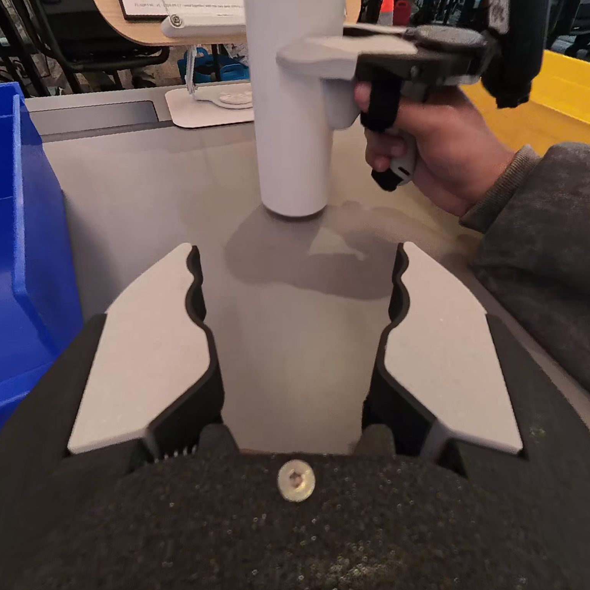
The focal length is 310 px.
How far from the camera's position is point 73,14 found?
1177 mm

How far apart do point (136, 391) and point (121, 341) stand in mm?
17

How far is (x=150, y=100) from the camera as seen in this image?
0.504m

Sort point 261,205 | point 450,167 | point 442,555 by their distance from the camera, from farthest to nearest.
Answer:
point 261,205, point 450,167, point 442,555

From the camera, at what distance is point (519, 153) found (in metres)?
0.219

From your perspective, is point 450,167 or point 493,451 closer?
point 493,451

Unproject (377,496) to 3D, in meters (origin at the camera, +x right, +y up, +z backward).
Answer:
(0.013, -0.030, -0.050)

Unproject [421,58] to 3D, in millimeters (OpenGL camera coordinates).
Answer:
(78, 146, -175)

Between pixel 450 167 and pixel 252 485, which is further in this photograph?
pixel 450 167

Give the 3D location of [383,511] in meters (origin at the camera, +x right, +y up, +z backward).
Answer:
(0.013, -0.031, -0.049)

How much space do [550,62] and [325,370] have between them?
1.875 feet

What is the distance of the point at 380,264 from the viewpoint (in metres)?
0.285

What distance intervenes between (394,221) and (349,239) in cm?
6.1

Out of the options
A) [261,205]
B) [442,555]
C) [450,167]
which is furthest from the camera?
[261,205]

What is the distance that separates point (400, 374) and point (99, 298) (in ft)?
0.840

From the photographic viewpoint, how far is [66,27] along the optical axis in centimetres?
119.4

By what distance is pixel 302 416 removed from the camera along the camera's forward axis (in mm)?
203

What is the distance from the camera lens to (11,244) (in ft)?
0.933

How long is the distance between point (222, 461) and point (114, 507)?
0.016 metres

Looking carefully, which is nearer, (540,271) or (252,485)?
(252,485)

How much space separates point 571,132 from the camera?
268 mm

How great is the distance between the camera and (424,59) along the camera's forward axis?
0.175m

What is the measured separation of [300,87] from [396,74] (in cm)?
6.9
